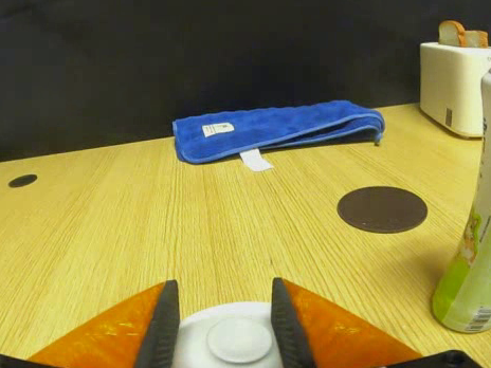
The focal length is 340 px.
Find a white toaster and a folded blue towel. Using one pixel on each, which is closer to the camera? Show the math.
White toaster: at (457, 84), depth ≈ 41.1 cm
Folded blue towel: at (278, 129), depth ≈ 55.2 cm
Compare the depths: 41.1 < 55.2
Closer to the camera: white toaster
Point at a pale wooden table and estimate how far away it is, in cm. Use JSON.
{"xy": [92, 226], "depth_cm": 36.6}
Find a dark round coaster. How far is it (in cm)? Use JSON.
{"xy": [383, 209], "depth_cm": 31.7}
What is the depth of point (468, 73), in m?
0.385
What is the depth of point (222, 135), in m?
0.563
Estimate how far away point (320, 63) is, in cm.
57.8
